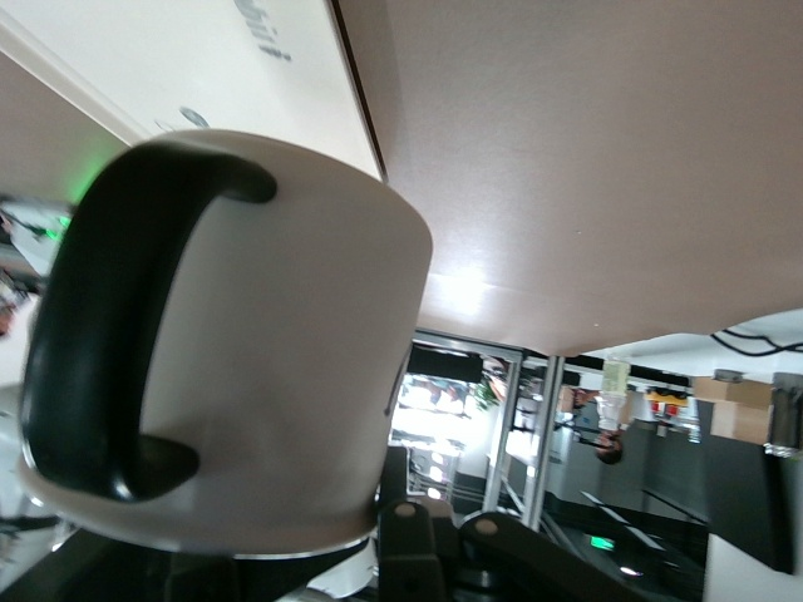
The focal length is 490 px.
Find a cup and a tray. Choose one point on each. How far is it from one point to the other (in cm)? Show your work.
Cup: pixel (276, 351), depth ≈ 9.8 cm
Tray: pixel (188, 50), depth ≈ 27.3 cm
Offset in the image plane ≈ 18.2 cm
Depth offset = 27.3 - 9.8 = 17.5 cm
Total distance = sqrt(offset in the image plane^2 + depth offset^2) = sqrt(18.2^2 + 17.5^2) = 25.2 cm
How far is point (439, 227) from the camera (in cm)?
50.9
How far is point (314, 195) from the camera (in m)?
0.103
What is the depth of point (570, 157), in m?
0.312
